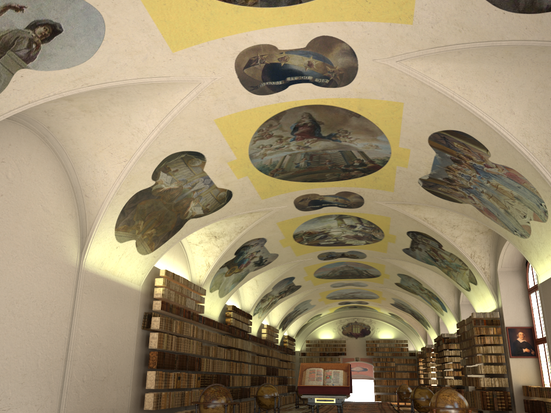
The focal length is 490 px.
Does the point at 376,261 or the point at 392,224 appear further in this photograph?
the point at 376,261

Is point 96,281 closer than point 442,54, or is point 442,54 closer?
point 442,54

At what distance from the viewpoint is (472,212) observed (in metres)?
14.0

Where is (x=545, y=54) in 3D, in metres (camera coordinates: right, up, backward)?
(4.50, 2.53, -8.26)

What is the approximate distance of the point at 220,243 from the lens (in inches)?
727

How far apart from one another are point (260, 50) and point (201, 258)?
434 inches

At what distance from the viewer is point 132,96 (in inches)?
393

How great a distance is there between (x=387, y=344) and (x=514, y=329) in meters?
25.2

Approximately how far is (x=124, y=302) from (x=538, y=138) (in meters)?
10.9

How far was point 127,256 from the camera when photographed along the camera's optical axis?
13.5 metres

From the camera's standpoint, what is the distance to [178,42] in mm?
8799

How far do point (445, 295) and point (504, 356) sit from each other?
8.45 metres

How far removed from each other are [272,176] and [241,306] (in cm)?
1331

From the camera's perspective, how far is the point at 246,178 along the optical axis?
1444 centimetres

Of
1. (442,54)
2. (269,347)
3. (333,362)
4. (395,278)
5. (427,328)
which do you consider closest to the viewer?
(442,54)

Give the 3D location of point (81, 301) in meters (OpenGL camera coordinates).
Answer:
(-4.60, -2.26, -11.55)

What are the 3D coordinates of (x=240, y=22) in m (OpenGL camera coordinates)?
(-0.61, 3.20, -8.62)

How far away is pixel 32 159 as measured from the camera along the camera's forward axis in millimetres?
10296

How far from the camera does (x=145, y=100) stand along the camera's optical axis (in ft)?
33.4

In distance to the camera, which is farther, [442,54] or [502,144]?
[502,144]

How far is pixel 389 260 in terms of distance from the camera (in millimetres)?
23909

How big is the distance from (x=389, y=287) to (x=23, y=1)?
87.5 ft

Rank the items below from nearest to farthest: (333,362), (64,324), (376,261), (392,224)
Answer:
(64,324), (392,224), (376,261), (333,362)
